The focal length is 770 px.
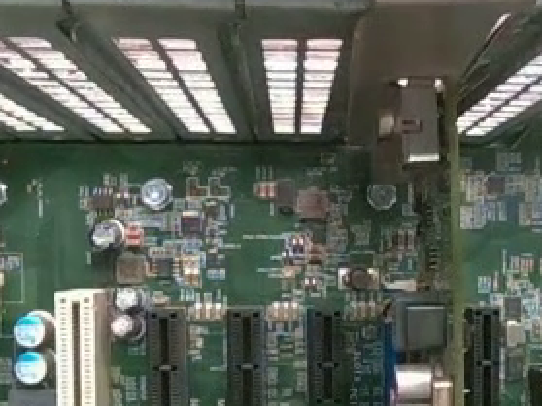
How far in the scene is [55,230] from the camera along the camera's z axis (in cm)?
20.5

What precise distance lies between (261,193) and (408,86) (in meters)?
0.079

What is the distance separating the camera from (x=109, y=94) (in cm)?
14.9

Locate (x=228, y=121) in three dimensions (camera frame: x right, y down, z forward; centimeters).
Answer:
(-0.9, -1.8, 17.7)

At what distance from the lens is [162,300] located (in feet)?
0.663

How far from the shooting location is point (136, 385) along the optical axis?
200mm

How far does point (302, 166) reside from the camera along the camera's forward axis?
0.204m

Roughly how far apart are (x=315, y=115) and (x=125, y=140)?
0.060 metres

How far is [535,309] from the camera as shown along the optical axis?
0.651 ft

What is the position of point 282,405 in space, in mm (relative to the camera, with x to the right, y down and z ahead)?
(3, 53, 199)

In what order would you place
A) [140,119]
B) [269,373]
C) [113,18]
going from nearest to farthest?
[113,18] < [140,119] < [269,373]

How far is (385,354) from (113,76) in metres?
0.104

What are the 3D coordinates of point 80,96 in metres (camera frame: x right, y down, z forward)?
(-0.035, -0.020, 0.151)

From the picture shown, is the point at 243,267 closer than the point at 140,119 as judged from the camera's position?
No

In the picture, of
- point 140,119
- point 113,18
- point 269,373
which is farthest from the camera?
point 269,373

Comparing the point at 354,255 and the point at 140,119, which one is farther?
the point at 354,255

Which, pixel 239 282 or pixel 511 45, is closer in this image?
pixel 511 45

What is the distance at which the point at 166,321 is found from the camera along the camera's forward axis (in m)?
0.196

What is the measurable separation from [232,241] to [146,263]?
2.3cm

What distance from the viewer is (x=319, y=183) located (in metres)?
0.203

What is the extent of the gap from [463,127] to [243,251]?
65mm

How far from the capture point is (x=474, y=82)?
0.139 metres
